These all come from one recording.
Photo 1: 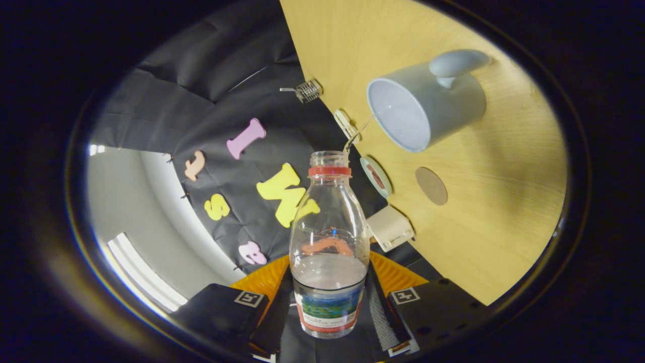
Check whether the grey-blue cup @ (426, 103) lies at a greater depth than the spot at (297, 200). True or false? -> False
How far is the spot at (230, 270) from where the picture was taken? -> Approximately 1265 mm
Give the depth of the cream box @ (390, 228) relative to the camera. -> Approximately 578 mm
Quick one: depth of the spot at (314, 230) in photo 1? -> Approximately 98 mm
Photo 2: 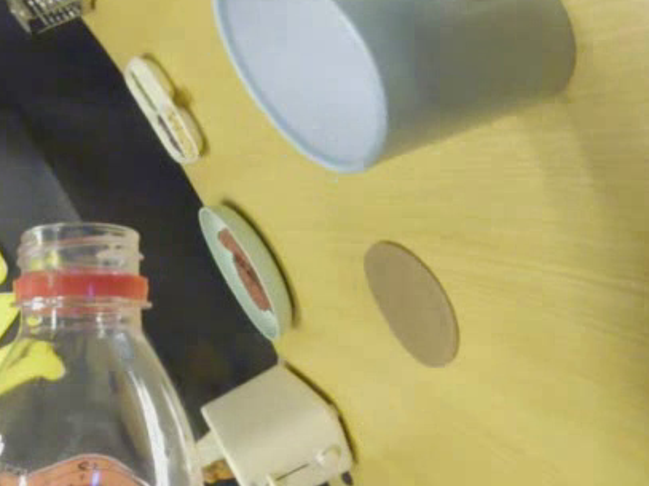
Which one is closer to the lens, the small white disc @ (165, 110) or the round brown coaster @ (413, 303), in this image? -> The round brown coaster
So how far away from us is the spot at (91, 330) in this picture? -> Approximately 94 mm
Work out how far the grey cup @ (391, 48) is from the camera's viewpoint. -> Approximately 120 mm
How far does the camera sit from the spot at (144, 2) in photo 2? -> Approximately 473 mm
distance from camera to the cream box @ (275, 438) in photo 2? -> Approximately 595 mm
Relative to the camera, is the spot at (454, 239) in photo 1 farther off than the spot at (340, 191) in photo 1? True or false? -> True
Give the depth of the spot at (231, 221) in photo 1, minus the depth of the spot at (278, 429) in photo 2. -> 456 mm
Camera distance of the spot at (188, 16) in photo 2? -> Approximately 408 mm
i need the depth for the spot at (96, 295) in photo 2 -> Approximately 97 mm
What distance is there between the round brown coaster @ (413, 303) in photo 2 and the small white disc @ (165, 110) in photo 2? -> Approximately 440 mm
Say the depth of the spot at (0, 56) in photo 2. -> Approximately 742 mm
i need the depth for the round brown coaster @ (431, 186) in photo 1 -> Approximately 291 mm
